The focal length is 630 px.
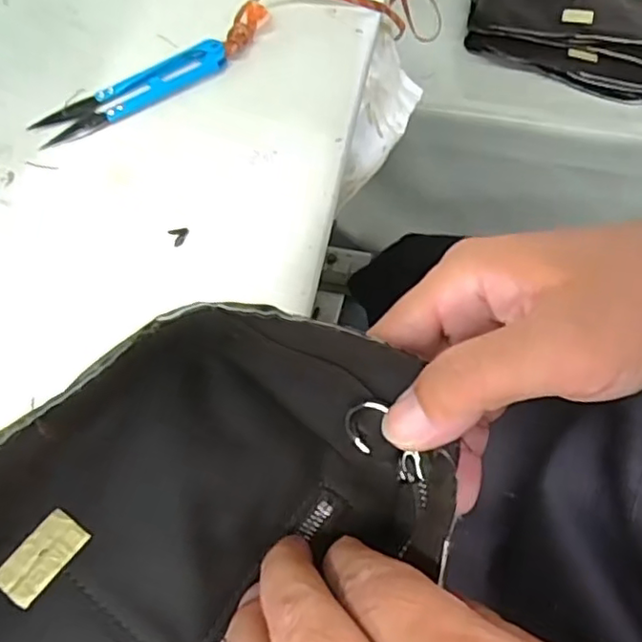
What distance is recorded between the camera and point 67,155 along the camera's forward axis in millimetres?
306

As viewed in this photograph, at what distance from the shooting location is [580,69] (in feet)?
2.042

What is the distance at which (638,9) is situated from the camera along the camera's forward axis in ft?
2.085

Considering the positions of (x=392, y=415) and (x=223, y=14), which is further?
(x=223, y=14)

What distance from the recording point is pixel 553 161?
0.654m

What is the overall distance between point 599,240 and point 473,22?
0.536 m

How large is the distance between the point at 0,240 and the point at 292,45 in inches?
7.09

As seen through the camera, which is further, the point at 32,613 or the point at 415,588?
the point at 32,613

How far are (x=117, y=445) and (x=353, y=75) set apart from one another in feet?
0.741

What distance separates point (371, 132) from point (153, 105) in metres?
0.123

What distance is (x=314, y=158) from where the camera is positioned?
30.5 centimetres

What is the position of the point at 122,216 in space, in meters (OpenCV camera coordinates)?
(-0.091, -0.048, 0.291)

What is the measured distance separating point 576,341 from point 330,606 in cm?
10.0

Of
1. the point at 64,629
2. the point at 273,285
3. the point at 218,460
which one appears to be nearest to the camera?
the point at 64,629

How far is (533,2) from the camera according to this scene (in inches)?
25.06

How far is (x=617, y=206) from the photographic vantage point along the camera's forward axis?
70.1 cm

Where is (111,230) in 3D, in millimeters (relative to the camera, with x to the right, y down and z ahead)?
(-95, -41, 287)

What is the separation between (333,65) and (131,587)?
0.265m

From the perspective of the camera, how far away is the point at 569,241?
0.684 feet

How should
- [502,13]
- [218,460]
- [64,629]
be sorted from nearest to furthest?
[64,629]
[218,460]
[502,13]

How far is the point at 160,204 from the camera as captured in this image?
0.293 meters

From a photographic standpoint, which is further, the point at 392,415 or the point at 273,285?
the point at 273,285

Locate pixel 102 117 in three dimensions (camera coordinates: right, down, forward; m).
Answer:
(-0.108, -0.101, 0.313)
